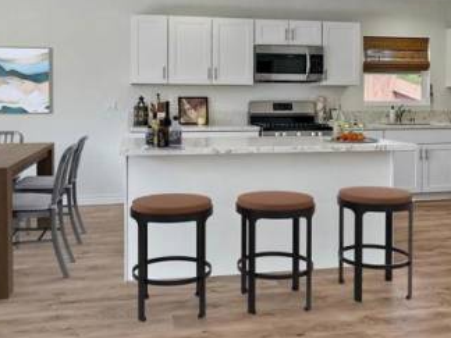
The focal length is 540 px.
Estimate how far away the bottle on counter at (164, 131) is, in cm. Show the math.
Opposite edges: (165, 110), (161, 147)
Real span ≈ 23.7 cm
Apparent span = sqrt((165 - 161)^2 + (147 - 110)^2) = 37 px
Distance from the camera = focal length * real span / apparent span = 540 * 23.7 / 37 = 345.9 cm
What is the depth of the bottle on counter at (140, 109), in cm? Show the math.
Opposite edges: (141, 95), (140, 127)
Real span ≈ 34.2 cm
Apparent span = sqrt((141 - 140)^2 + (127 - 95)^2) = 32 px
Distance from the camera = focal length * real span / apparent span = 540 * 34.2 / 32 = 577.1 cm
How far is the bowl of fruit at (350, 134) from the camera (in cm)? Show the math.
Opposite edges: (333, 137), (367, 137)
Real span ≈ 23.4 cm
Apparent span = 367 - 333 = 34 px
Distance from the camera = focal length * real span / apparent span = 540 * 23.4 / 34 = 371.6 cm
